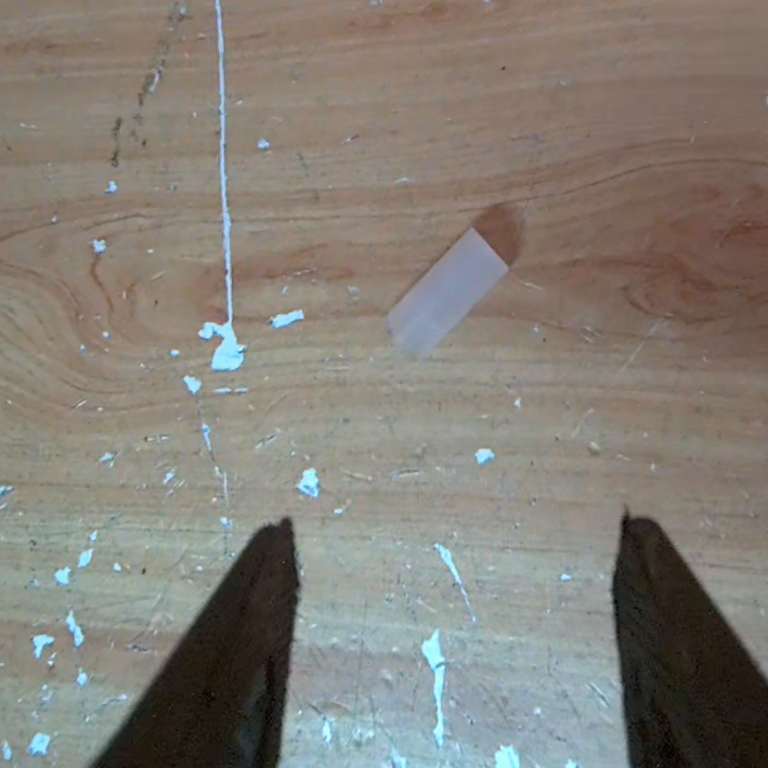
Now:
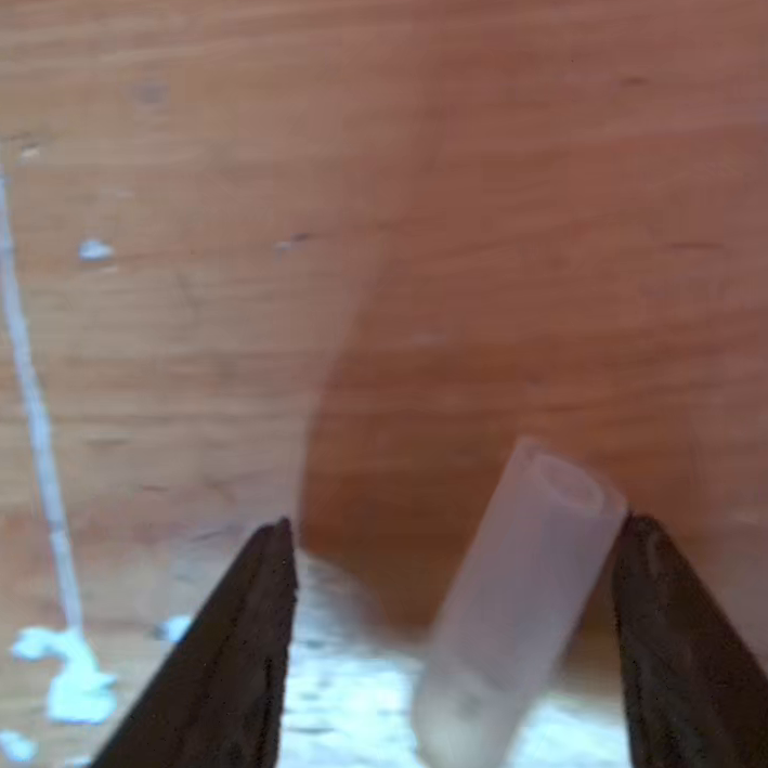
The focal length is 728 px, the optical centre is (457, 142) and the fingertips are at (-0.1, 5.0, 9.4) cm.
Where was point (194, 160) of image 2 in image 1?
[311, 104]
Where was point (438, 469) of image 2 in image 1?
[407, 240]
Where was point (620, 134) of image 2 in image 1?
[496, 91]
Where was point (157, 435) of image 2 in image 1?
[280, 227]
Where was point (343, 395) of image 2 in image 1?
[368, 207]
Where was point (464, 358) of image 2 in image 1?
[422, 188]
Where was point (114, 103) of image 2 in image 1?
[279, 80]
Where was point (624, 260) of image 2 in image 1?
[496, 144]
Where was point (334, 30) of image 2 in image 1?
[377, 50]
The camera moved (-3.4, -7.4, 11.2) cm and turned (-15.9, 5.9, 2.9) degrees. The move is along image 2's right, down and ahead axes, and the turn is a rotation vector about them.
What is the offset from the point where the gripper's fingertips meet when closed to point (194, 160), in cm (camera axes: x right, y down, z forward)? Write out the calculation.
Match in image 1: (311, 104)
Lens distortion: small
With the camera's turn undone = (311, 104) rotated by (15.9, -5.9, -2.9) degrees = (213, -101)
Shift in y = -101 - 160 = -261 px
Pixels from centre = -101 - 142 = -243 px
Depth = (focal length * move down - pixels from centre * move ahead) / shift = (728 * (-7.4) - (-243) * 11.2) / (-261) = (-5387.2 - (-2721.6)) / (-261) = -2665.6 / (-261) = 10.2 cm
Right of the camera = (x - centre x) * depth / focal length = (194 - 457) * 10.2 / 728 = -3.7 cm
Down from the camera = (y - centre y) * depth / focal length = (160 - 142) * 10.2 / 728 = 0.3 cm
Offset = (right, down, depth) - fingertips = (-3.7, 0.3, 10.2) - (-0.1, 5.0, 9.4) = (-3.6, -4.7, 0.8) cm
Is that point where the fingertips would close? no
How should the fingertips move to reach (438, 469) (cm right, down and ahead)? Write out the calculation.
Match in image 1: (407, 240)
Lens distortion: small
With the camera's turn undone = (407, 240) rotated by (15.9, -5.9, -2.9) degrees = (330, 41)
Shift in y = 41 - 469 = -428 px
Pixels from centre = 41 - 142 = -101 px
Depth = (focal length * move down - pixels from centre * move ahead) / shift = (728 * (-7.4) - (-101) * 11.2) / (-428) = (-5387.2 - (-1131.2)) / (-428) = -4256 / (-428) = 9.9 cm
Right of the camera: about -0.3 cm
Down from the camera: about 4.2 cm
Offset = (right, down, depth) - fingertips = (-0.3, 4.2, 9.9) - (-0.1, 5.0, 9.4) = (-0.2, -0.8, 0.5) cm
Is that point where the fingertips would close? maybe
